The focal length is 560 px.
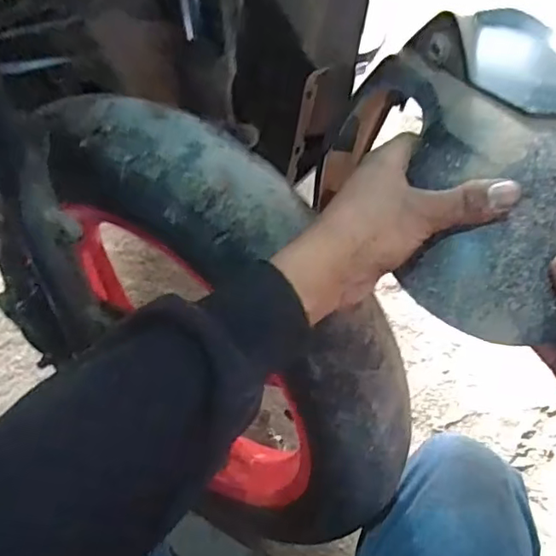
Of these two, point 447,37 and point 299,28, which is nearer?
point 447,37

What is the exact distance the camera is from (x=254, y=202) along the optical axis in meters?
0.416

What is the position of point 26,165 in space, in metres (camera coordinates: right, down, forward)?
(-0.162, -0.070, 0.406)

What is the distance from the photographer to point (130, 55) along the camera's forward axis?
614mm

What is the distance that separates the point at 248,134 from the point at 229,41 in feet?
0.243

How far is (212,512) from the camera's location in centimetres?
75.7

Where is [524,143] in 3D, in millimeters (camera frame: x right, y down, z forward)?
(151, -81, 343)

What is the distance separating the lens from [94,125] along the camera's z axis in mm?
463

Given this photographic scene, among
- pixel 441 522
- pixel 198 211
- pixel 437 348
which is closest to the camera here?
pixel 198 211

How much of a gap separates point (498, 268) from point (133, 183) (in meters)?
0.260

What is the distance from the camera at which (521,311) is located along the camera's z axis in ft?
0.992

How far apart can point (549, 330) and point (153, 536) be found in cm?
24.6

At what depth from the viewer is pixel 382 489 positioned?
1.584 feet

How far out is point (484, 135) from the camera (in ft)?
1.136

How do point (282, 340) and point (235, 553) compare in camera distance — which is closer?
point (282, 340)

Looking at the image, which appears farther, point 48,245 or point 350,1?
point 350,1

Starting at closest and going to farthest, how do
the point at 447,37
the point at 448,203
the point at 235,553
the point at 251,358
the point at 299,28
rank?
the point at 251,358 → the point at 448,203 → the point at 447,37 → the point at 299,28 → the point at 235,553

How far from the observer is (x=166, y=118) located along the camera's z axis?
0.453 m

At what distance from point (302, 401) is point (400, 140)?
0.663 ft

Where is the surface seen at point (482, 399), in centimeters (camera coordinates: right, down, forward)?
(31.4, 18.6, 81.8)

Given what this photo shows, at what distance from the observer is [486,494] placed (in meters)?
0.509

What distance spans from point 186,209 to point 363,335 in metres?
0.155

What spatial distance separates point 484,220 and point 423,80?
0.367 ft
